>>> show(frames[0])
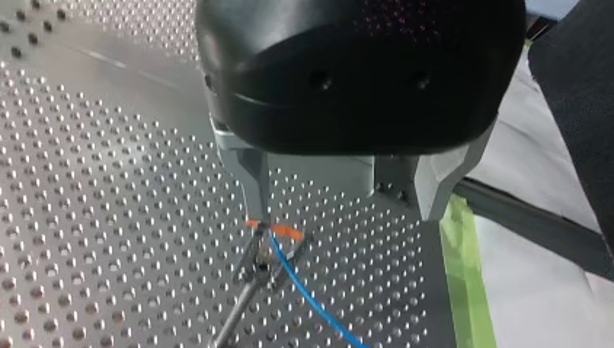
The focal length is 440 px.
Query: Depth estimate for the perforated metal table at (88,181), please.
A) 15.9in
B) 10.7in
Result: A
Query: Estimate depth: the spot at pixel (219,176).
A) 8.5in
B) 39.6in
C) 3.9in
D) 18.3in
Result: D
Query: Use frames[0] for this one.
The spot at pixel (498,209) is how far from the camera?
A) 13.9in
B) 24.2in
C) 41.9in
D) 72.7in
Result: B
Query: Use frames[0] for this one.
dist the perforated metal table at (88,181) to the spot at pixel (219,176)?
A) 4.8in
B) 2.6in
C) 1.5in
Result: A
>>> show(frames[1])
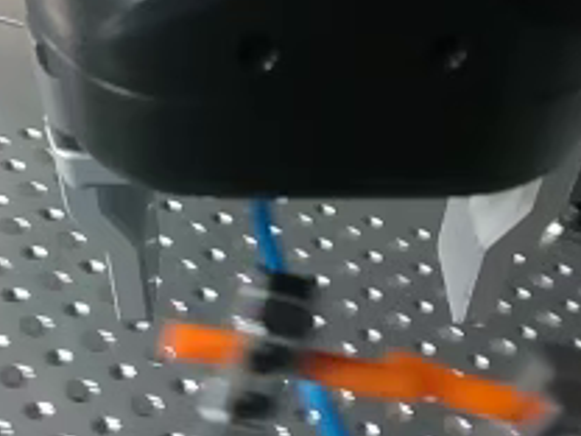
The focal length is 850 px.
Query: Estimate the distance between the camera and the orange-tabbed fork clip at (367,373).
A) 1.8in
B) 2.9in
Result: B
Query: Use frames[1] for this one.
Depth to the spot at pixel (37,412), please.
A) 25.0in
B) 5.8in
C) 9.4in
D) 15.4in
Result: C
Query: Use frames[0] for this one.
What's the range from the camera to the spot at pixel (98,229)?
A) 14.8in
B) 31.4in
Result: A
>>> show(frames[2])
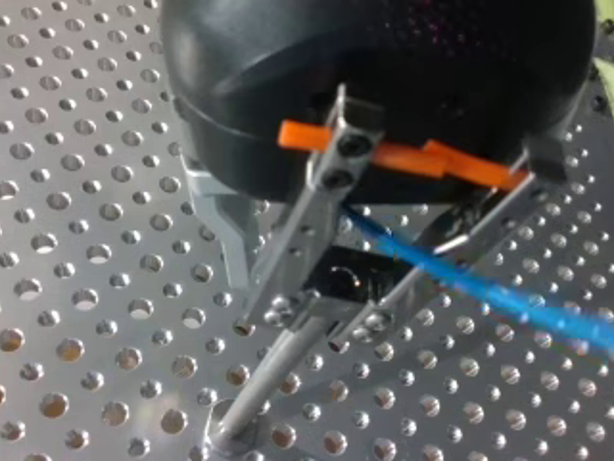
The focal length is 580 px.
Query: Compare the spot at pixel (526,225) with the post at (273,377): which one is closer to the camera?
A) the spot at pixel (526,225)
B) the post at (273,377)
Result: B
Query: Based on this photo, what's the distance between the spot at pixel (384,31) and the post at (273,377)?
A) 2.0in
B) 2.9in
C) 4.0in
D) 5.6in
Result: C
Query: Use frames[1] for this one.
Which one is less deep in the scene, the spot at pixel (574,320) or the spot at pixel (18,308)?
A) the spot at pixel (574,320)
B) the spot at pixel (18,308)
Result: B
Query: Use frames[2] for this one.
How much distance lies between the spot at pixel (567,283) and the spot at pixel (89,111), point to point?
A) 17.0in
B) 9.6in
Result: B
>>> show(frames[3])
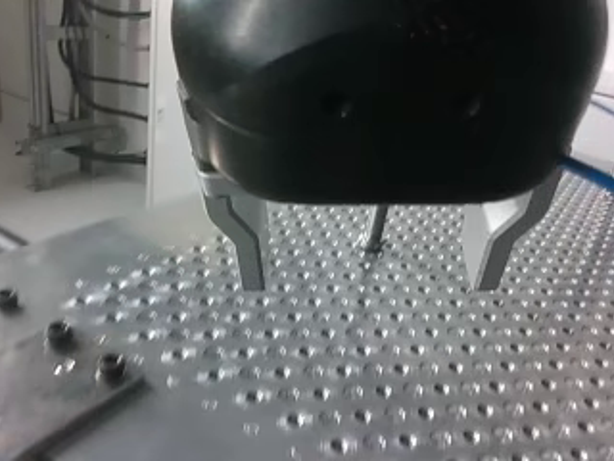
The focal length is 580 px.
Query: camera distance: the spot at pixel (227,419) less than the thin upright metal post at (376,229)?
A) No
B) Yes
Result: B
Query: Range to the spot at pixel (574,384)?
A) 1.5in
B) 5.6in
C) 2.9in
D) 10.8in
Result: D
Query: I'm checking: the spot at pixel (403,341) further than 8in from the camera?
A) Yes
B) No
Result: A
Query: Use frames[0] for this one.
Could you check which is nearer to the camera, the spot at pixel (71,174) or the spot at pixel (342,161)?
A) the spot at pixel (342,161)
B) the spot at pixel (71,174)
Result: B
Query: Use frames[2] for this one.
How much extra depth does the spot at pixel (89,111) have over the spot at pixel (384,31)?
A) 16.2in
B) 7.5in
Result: B
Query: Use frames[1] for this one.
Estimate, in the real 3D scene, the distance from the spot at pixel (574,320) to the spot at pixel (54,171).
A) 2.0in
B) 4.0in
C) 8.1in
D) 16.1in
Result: C
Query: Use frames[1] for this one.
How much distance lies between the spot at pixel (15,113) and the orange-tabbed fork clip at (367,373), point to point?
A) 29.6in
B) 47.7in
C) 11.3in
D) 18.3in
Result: C
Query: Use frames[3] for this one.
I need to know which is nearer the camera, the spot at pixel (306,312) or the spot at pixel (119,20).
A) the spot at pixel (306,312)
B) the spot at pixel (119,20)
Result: A
